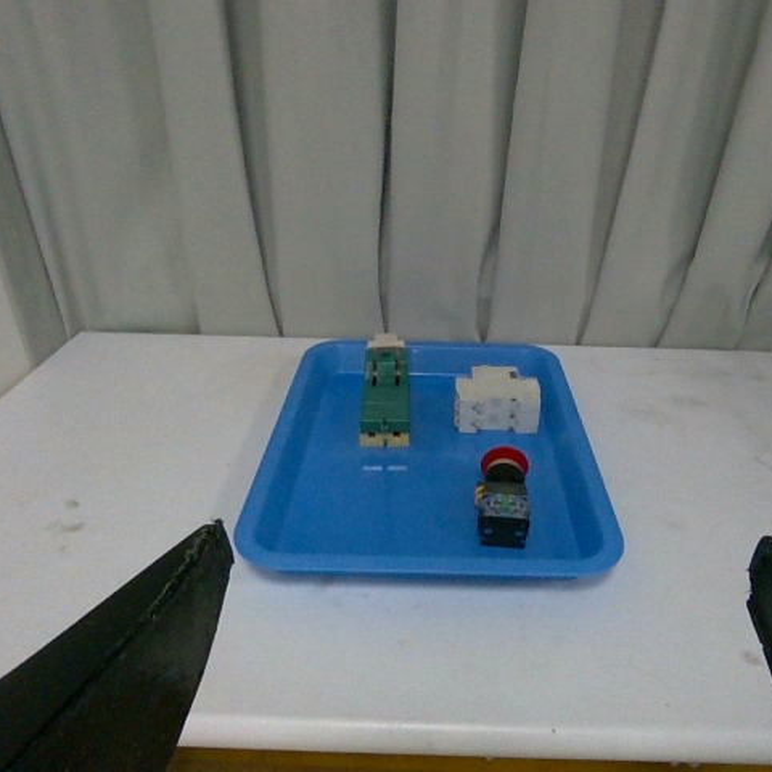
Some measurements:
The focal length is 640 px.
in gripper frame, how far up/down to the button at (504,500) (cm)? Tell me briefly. Shift 23.1 cm down.
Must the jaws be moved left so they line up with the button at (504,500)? No
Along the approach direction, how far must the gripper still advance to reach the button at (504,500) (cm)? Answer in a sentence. Moving straight along its axis, the tool tip reaches the level of the button at (504,500) after 28.9 cm.
